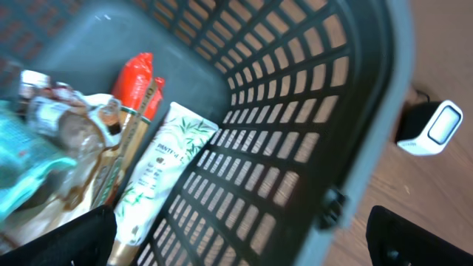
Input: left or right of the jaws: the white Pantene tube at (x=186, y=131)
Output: left
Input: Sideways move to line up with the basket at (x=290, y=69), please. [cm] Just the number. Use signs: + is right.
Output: 5.5
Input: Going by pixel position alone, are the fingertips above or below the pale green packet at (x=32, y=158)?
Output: Below.
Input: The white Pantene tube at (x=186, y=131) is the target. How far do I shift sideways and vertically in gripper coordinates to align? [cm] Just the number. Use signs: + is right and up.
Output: [-6.8, -6.8]
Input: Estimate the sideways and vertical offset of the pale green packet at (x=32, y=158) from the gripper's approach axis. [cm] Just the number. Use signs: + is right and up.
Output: [-19.2, -4.6]
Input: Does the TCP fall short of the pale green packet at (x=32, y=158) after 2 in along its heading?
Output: Yes.
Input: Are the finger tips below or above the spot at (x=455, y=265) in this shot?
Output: Above.
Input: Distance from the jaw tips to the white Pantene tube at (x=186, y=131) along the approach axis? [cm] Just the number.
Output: 22.0
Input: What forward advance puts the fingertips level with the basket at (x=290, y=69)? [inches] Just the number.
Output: 7.3
